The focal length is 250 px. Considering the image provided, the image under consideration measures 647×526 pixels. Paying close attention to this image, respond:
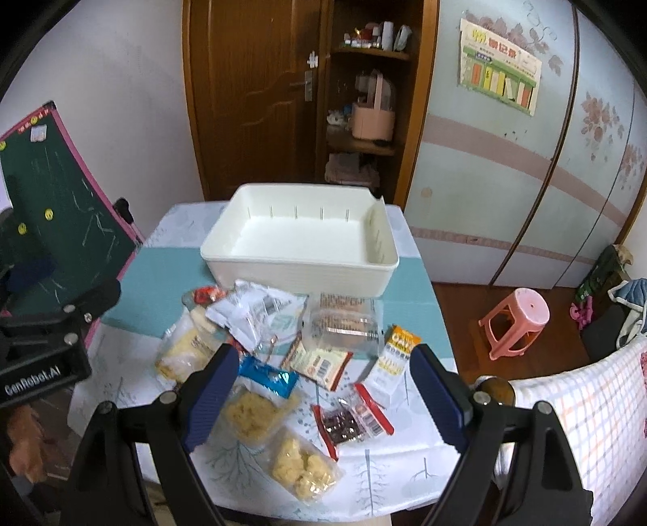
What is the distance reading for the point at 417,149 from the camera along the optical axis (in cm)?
77.6

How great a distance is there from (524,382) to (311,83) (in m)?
1.620

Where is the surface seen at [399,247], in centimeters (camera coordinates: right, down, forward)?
(16.0, -6.7, 50.7)

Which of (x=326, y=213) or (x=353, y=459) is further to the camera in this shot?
(x=326, y=213)

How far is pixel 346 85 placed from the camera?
1059 millimetres

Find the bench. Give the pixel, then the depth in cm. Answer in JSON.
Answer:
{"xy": [162, 283], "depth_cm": 41.2}

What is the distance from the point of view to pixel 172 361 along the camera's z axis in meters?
0.277

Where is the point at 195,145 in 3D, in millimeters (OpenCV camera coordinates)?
(-863, -897, 1320)

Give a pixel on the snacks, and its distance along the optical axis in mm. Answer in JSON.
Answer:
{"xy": [283, 348], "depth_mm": 342}

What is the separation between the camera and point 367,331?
1.047 feet

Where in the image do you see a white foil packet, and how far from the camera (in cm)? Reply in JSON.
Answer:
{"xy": [259, 312], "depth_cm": 31.7}

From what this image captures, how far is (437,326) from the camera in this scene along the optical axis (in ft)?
1.229

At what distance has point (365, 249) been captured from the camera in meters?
0.500

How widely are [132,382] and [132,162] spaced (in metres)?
1.079

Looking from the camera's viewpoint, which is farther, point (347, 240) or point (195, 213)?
point (195, 213)

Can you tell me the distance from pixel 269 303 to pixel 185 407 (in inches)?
10.54

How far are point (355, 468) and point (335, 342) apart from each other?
16.9 centimetres

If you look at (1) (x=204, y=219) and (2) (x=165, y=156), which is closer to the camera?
(1) (x=204, y=219)

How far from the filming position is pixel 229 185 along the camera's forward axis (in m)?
1.581

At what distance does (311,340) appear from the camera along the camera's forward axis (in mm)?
318
